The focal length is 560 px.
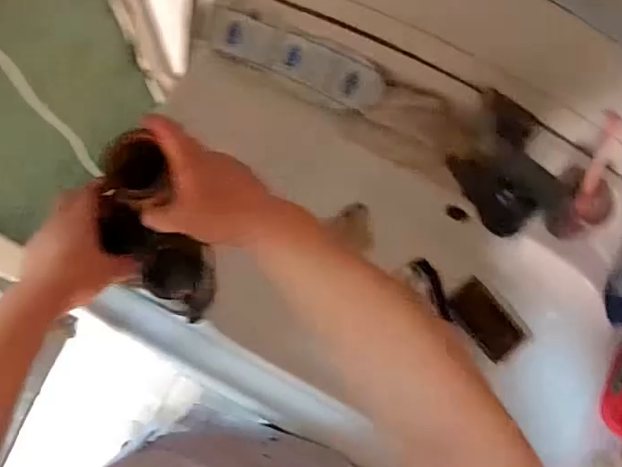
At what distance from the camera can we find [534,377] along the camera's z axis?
0.72 meters

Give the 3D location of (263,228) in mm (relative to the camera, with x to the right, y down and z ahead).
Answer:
(-36, -3, 422)

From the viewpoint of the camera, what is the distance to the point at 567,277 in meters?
0.71

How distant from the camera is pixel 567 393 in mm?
668

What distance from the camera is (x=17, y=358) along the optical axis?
1.108ft

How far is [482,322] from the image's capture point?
778 millimetres

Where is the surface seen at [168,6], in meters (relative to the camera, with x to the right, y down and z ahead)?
(-0.184, -0.318, 0.706)

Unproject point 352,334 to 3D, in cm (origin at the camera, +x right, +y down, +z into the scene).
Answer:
(2.7, 6.2, 34.6)

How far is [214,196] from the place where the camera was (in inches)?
17.05

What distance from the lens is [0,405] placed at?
319 millimetres

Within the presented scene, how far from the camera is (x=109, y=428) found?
3.885 feet

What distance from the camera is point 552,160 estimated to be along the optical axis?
64.1 cm
